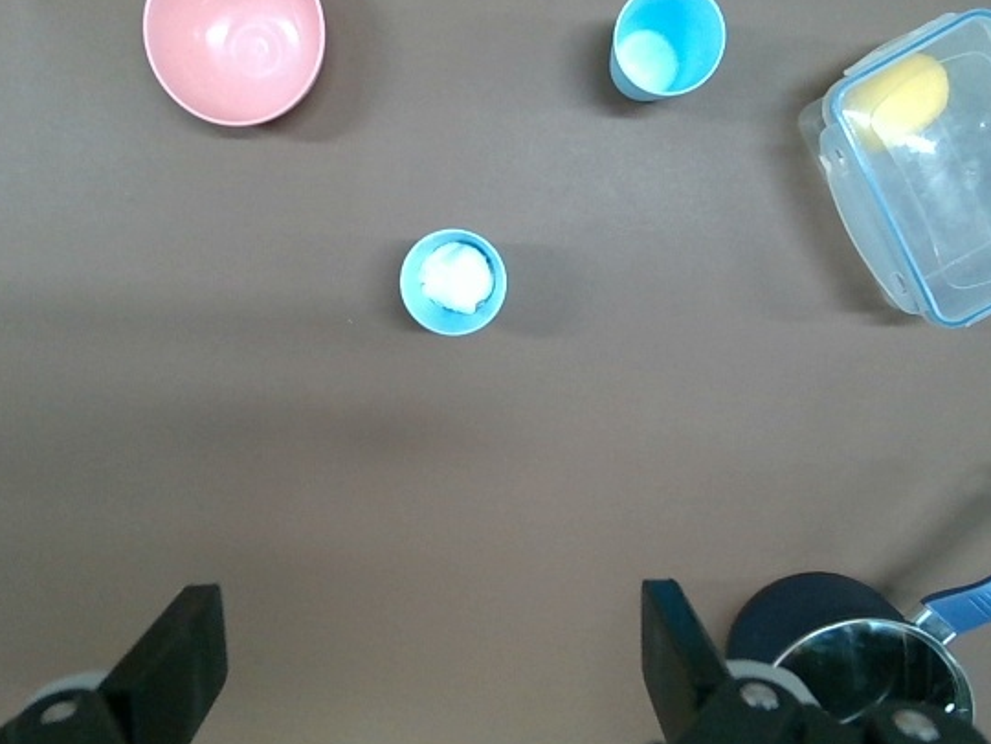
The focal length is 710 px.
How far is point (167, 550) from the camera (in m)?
0.630
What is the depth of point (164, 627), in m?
0.129
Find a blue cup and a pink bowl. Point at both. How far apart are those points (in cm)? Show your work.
Blue cup: at (670, 26), depth ≈ 53.8 cm
Pink bowl: at (233, 24), depth ≈ 55.2 cm
Gap across the image ≈ 33.8 cm
Depth gap = 55.2 − 53.8 = 1.4 cm
Distance = √(gap across the image² + depth gap²) = √(33.8² + 1.4²) = 33.8 cm
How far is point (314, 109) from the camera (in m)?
0.571
